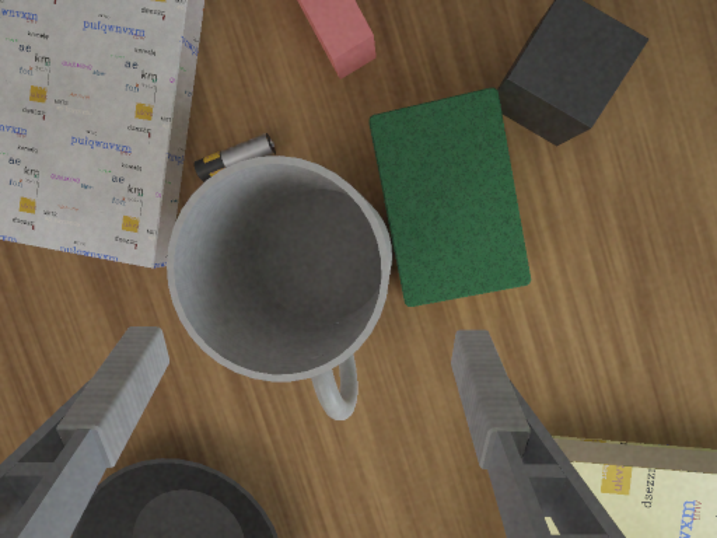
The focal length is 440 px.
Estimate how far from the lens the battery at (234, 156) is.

273 mm.

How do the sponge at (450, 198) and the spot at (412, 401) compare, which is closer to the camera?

The sponge at (450, 198).

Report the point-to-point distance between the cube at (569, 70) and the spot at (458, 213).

88 mm.

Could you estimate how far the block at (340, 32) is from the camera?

243 mm.

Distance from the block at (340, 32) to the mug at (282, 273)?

146 mm.

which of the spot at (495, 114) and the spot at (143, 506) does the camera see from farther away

The spot at (143, 506).

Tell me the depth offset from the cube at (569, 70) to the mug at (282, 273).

68 mm.

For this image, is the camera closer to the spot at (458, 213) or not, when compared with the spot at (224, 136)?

Yes.

